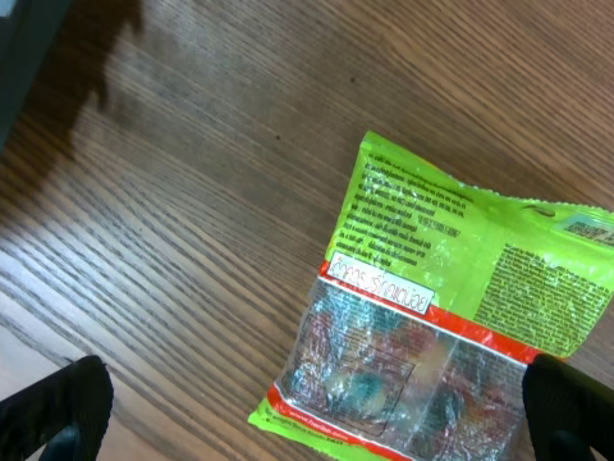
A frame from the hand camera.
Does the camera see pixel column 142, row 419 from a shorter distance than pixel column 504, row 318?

No.

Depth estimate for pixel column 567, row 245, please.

18.3 centimeters.

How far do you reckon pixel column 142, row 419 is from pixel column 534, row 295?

22.0 centimeters.

